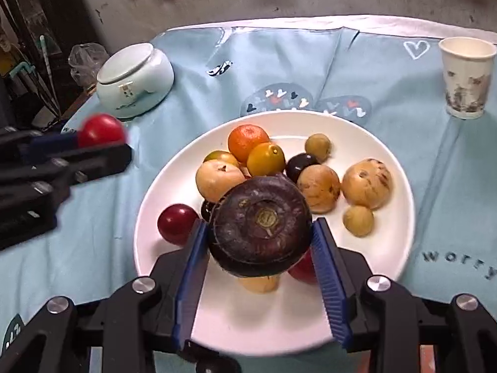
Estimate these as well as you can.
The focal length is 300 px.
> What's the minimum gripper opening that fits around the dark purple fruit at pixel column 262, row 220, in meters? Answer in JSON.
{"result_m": 0.038}
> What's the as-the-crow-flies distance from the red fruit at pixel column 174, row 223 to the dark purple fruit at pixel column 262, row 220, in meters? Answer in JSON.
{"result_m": 0.173}
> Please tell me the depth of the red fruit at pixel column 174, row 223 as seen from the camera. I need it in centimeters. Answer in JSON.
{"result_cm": 26.0}
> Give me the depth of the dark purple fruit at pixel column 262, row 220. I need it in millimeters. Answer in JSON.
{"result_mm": 111}
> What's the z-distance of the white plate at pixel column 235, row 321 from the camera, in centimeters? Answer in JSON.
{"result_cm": 21.4}
